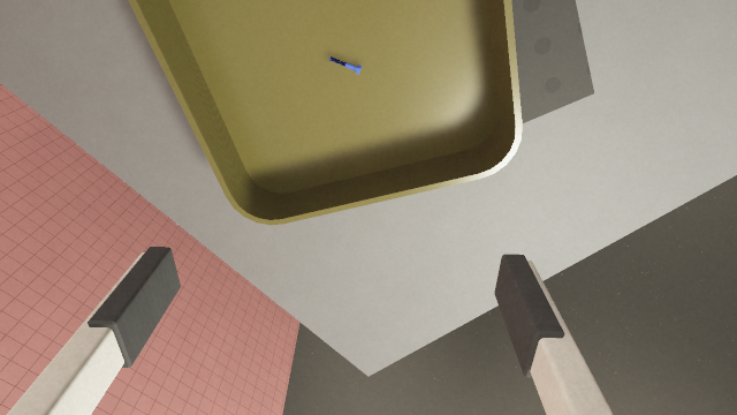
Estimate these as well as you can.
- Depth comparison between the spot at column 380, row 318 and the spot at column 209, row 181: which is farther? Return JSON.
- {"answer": "spot at column 380, row 318"}
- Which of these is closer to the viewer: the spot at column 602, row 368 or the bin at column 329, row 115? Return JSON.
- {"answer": "bin at column 329, row 115"}
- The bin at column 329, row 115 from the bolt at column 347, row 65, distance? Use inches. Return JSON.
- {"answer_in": 2.3}
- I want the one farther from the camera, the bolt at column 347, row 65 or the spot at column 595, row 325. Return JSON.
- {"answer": "spot at column 595, row 325"}
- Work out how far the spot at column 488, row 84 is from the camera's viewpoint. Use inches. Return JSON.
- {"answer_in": 17.3}
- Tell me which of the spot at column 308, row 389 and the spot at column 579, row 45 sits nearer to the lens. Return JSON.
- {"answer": "spot at column 579, row 45"}
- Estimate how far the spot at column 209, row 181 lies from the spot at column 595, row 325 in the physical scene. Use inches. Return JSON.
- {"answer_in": 59.4}
